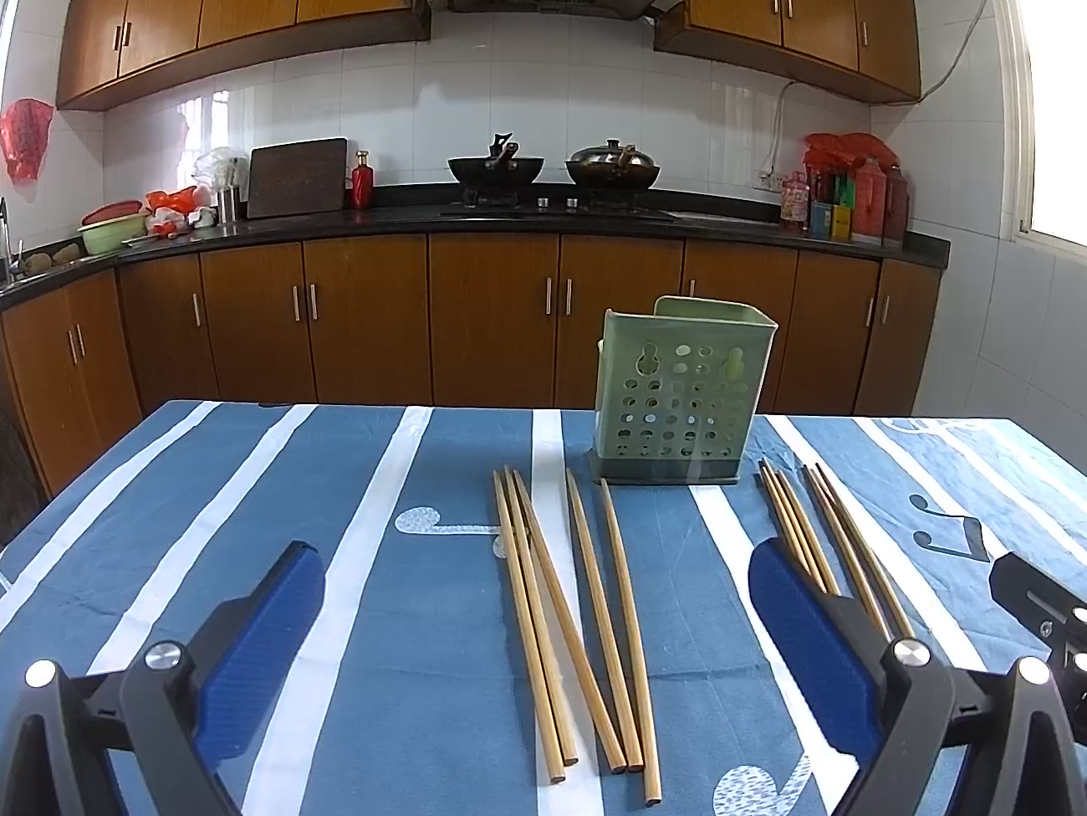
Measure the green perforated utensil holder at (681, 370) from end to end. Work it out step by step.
Actual size ≈ 15.8 cm
Endpoints: (678, 483), (689, 298)
Size in pixels = sqrt((689 - 678)^2 + (483 - 298)^2) = 185 px
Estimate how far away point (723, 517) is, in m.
0.382
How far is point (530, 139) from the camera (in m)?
1.826
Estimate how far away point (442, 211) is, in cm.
158.5
